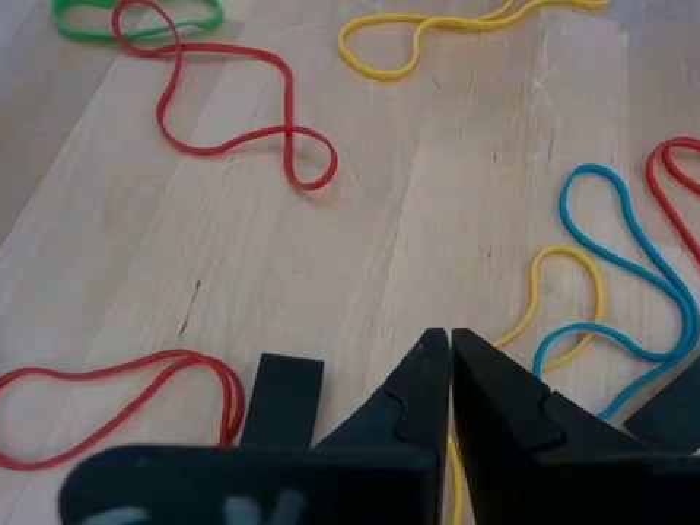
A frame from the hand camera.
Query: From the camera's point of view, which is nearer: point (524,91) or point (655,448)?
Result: point (655,448)
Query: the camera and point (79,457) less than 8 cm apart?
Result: no
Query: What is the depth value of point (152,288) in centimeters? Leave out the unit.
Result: 17.6
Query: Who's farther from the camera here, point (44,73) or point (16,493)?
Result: point (44,73)
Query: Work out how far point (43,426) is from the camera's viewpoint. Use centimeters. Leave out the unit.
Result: 15.6
